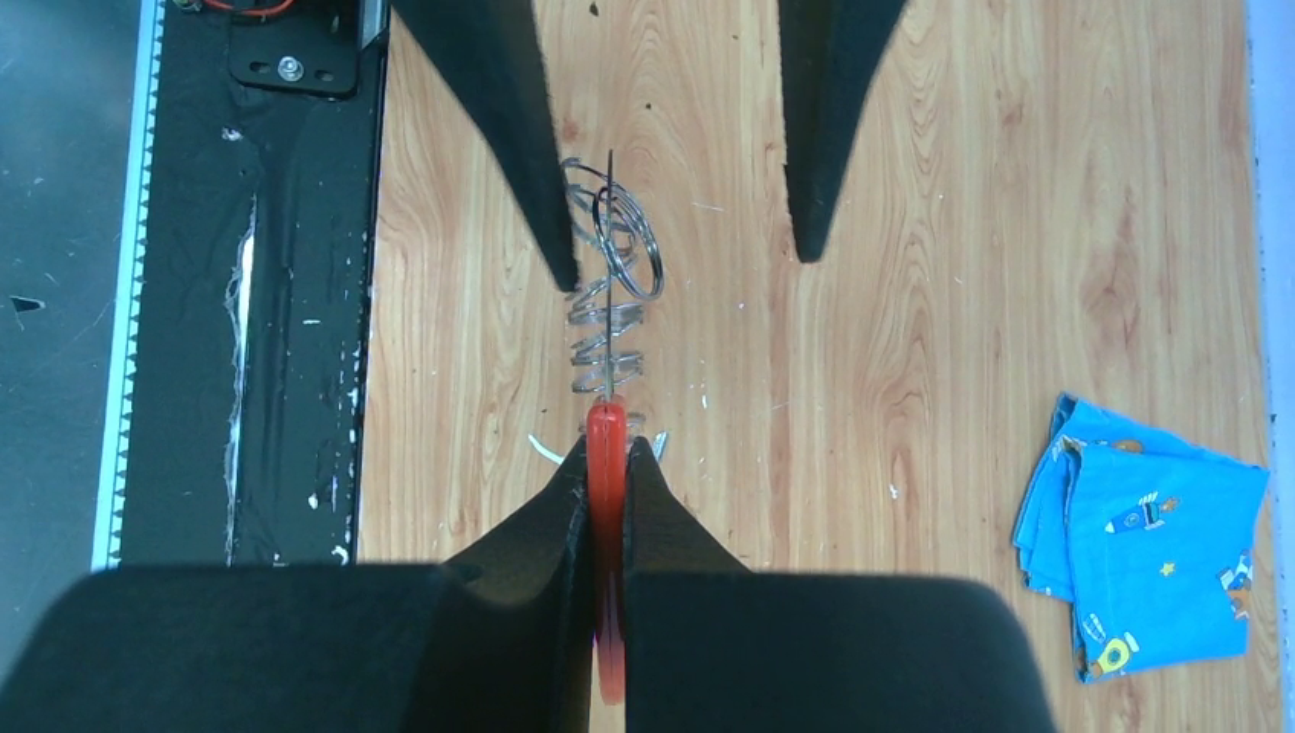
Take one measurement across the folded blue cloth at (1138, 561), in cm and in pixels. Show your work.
Real size ~ 19.7 cm
Edge pixels: (1094, 683), (1183, 441)
Apparent size = sqrt((1183 - 1094)**2 + (683 - 441)**2) = 258 px
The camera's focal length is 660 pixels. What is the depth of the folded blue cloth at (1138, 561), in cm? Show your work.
Distance = focal length * real size / apparent size = 660 * 19.7 / 258 = 50.4 cm
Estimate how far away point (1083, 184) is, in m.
0.523
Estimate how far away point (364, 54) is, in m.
0.405
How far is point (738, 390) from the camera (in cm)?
44.3
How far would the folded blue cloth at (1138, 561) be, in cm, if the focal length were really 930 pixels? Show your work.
Distance = focal length * real size / apparent size = 930 * 19.7 / 258 = 71.0 cm
